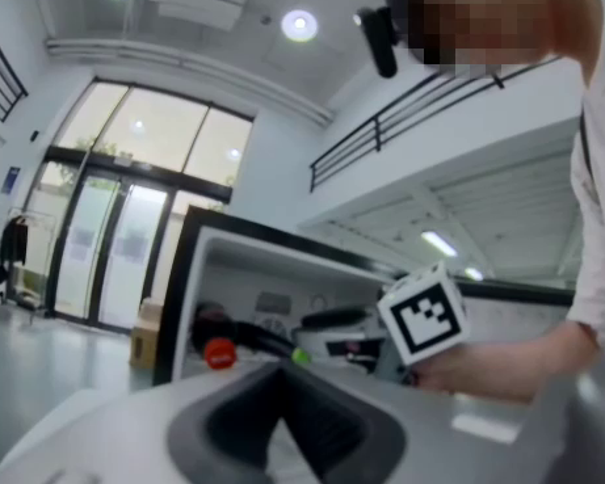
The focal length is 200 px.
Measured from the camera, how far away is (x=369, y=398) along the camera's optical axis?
0.060 meters

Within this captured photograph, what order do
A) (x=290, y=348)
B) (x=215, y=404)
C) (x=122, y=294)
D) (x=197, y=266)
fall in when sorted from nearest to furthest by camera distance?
(x=215, y=404)
(x=197, y=266)
(x=290, y=348)
(x=122, y=294)

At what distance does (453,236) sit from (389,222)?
1213 millimetres

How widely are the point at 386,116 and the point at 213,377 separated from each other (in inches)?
121.46

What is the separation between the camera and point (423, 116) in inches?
71.84

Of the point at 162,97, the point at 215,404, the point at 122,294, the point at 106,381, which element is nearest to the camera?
the point at 215,404

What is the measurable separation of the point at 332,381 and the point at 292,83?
4.708m

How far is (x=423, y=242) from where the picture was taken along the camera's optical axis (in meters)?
3.636

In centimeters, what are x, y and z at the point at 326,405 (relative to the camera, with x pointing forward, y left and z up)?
(6.3, -1.1, -6.4)

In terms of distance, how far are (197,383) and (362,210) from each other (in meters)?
3.187

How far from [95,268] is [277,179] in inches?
128.19

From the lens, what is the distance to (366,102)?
9.493ft

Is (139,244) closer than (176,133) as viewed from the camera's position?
Yes

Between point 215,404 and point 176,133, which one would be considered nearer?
point 215,404

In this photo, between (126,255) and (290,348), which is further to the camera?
(126,255)

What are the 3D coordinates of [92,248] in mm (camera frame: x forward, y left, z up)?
(1971, 3044, -11)

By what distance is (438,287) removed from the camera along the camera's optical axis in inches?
6.30

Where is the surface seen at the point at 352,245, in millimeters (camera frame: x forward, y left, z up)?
(3982, -1006, -71)

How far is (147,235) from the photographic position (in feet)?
8.143

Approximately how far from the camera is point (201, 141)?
3068 mm

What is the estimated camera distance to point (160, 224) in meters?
2.594

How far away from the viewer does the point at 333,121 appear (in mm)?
3730

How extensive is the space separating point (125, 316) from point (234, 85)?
14.710ft
